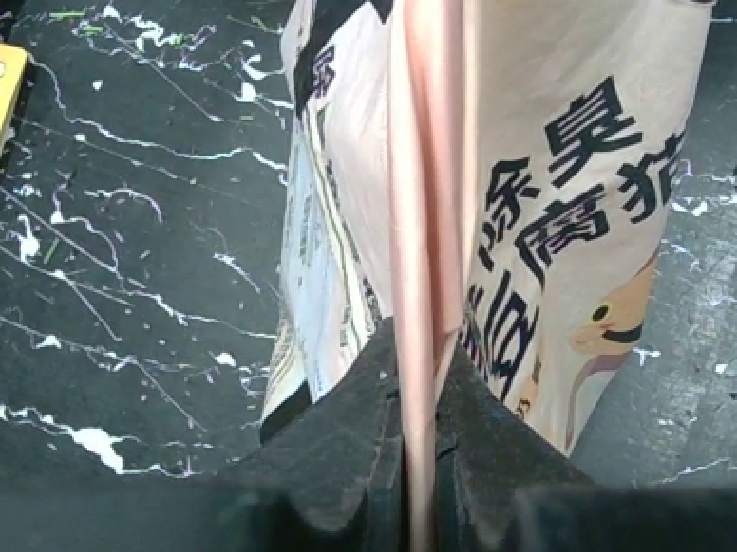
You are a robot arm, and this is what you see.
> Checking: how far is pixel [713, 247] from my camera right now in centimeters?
Around 35.3 centimetres.
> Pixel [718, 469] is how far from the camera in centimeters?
Around 34.3 centimetres.
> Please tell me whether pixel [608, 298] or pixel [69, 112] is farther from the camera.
Pixel [69, 112].
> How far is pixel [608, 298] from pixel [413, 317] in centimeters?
Around 14.2 centimetres.
